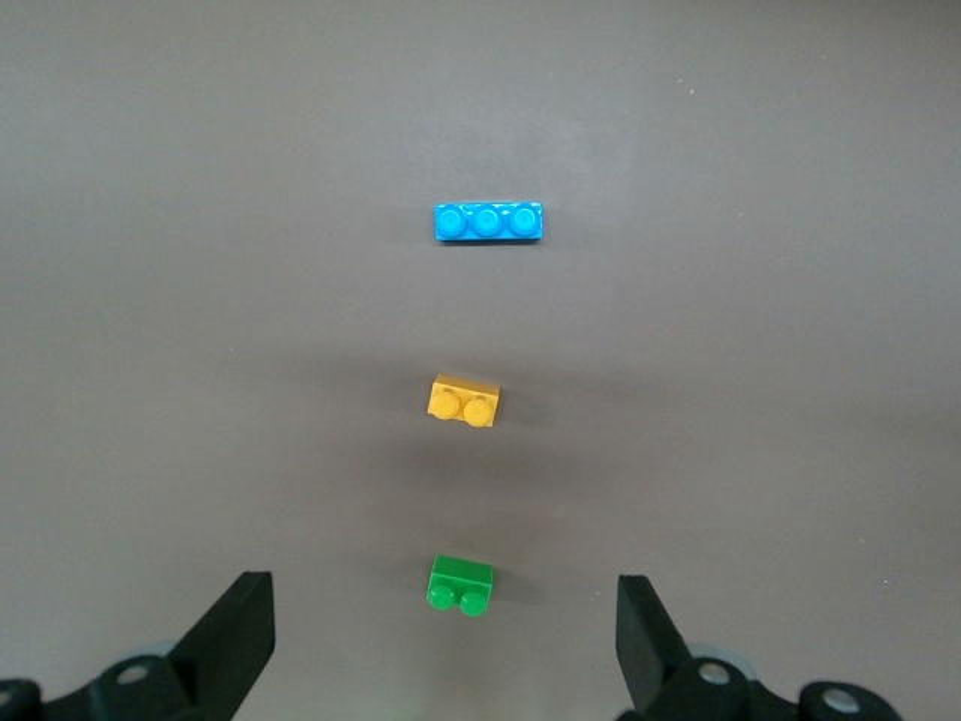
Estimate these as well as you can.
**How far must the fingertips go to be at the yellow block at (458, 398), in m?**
0.378

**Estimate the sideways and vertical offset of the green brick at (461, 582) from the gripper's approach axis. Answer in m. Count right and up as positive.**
-0.014, -0.189

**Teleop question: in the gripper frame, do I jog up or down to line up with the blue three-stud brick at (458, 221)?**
up

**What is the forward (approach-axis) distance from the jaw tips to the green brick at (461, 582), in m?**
0.401

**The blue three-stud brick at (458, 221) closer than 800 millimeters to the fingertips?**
yes

